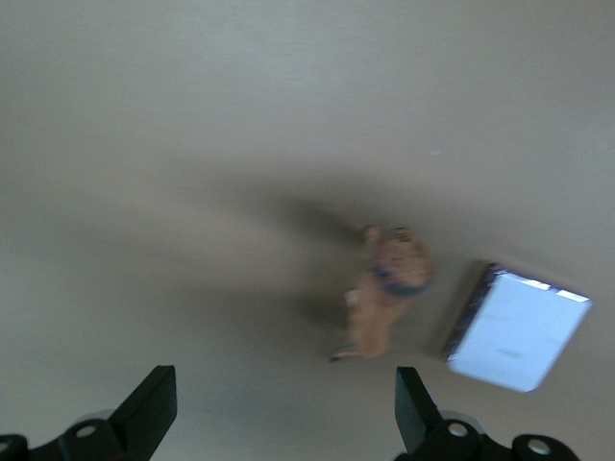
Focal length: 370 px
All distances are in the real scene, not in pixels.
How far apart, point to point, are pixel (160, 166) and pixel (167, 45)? Around 77 mm.
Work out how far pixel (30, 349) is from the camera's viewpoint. Around 302 mm.
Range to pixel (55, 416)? Around 322 mm.
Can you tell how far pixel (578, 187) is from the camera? Around 253 mm.
